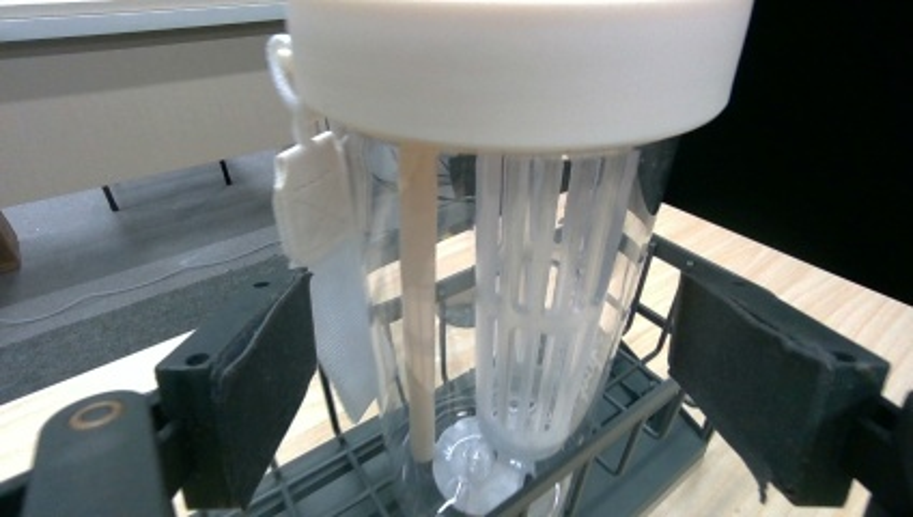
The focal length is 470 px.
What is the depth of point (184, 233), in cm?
160.1
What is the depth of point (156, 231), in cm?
160.4
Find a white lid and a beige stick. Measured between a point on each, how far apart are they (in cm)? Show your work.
White lid: pixel (464, 74), depth ≈ 6.4 cm
Beige stick: pixel (416, 156), depth ≈ 7.6 cm
Difference in the image plane ≈ 1.1 cm
Depth difference = 7.6 − 6.4 = 1.2 cm
Total distance = √(difference in the image plane² + depth difference²) = √(1.1² + 1.2²) = 1.6 cm
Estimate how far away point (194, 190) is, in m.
1.858
